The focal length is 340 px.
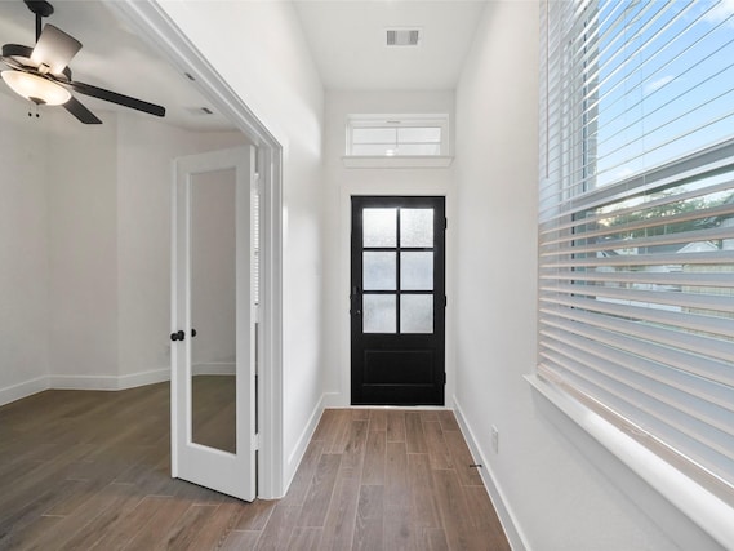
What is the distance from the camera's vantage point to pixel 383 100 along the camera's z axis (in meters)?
3.28

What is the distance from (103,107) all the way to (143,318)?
2221 mm

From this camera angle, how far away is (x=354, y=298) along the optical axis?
329 centimetres

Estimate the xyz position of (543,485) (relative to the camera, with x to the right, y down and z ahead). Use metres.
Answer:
(0.69, 0.82, 1.28)

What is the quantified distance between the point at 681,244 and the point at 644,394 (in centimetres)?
37

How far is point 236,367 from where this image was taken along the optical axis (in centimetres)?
199

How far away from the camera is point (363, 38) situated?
2.53 meters

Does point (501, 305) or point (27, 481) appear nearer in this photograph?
point (501, 305)

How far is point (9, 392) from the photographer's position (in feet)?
11.2

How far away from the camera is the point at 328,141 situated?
3291 mm

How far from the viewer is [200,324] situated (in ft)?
6.99

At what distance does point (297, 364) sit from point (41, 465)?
1.81m

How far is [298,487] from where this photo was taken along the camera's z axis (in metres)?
2.07

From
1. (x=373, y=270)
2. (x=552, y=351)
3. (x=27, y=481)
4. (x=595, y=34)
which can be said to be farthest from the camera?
(x=373, y=270)

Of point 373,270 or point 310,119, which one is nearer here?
point 310,119

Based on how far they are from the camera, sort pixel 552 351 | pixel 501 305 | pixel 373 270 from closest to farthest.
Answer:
pixel 552 351 < pixel 501 305 < pixel 373 270

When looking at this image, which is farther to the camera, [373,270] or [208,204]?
[373,270]

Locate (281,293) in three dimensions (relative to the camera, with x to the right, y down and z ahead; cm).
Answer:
(-49, 11, 199)

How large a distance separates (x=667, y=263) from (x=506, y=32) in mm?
1644

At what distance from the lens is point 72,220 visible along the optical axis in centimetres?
380

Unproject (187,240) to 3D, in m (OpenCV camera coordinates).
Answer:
(-1.09, -0.21, 2.11)

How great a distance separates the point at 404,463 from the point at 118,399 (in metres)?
3.01

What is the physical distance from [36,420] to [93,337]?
3.19 ft
